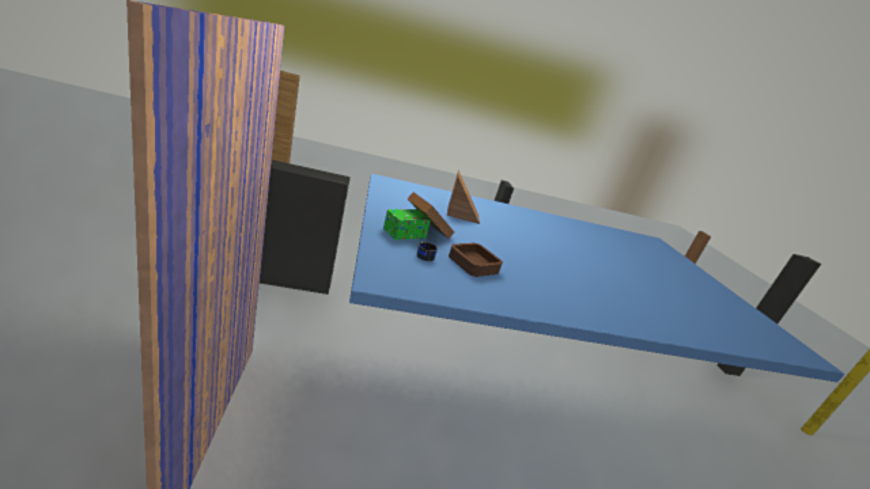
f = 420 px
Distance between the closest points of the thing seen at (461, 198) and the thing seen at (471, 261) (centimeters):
23 cm
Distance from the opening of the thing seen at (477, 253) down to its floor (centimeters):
2 cm
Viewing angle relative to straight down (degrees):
66°
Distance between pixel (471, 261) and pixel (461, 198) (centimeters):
36 cm
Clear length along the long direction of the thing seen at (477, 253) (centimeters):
9 cm
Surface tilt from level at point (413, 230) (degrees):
90°
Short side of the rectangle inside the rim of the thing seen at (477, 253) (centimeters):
8 cm
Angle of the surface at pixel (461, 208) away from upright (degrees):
1°
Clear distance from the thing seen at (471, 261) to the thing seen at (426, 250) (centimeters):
4 cm
